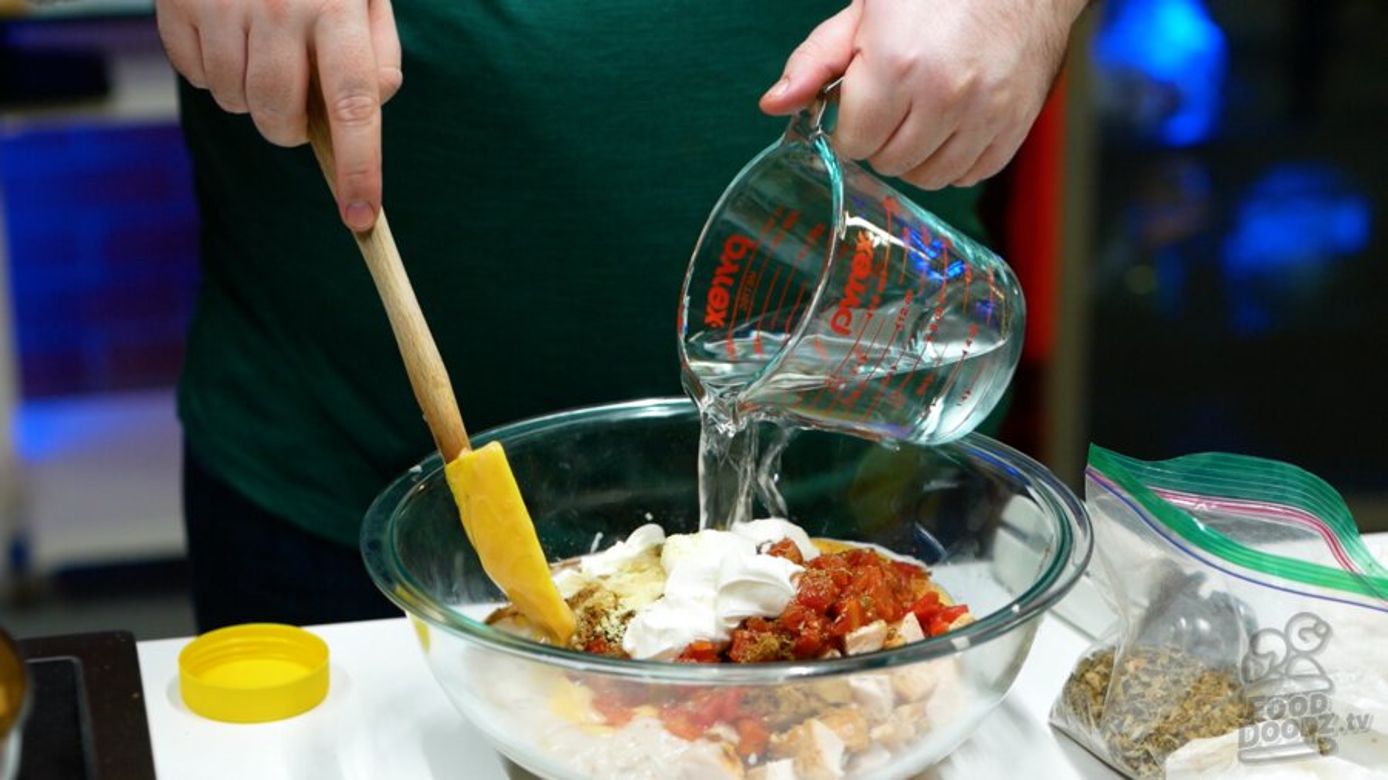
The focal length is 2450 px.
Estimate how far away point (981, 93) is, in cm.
99.9
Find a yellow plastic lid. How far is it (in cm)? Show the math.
Position in the image: (253, 672)
Opposite edges: (179, 677), (327, 668)
Size in the image = √((327 − 179)² + (677 − 668)²) = 148 px
Actual size ≈ 6.0 cm
Distance = focal length × actual size ÷ size in the image = 2450 × 6.0 ÷ 148 = 99.3 cm
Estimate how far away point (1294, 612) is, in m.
0.895
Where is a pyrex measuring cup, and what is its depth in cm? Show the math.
Position in the image: (842, 302)
Opposite edges: (700, 238), (1006, 379)
Size in the image = √((1006 − 700)² + (379 − 238)²) = 337 px
Actual size ≈ 13.4 cm
Distance = focal length × actual size ÷ size in the image = 2450 × 13.4 ÷ 337 = 97.4 cm
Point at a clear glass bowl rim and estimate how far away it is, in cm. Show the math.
Position in the image: (559, 657)
Opposite edges: (367, 564), (1083, 571)
Size in the image = √((1083 − 367)² + (571 − 564)²) = 716 px
Actual size ≈ 26.1 cm
Distance = focal length × actual size ÷ size in the image = 2450 × 26.1 ÷ 716 = 89.3 cm
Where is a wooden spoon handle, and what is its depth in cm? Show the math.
Position in the image: (401, 312)
Opposite edges: (312, 90), (460, 453)
Size in the image = √((460 − 312)² + (453 − 90)²) = 392 px
Actual size ≈ 14.9 cm
Distance = focal length × actual size ÷ size in the image = 2450 × 14.9 ÷ 392 = 93.1 cm
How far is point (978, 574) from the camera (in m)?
1.004
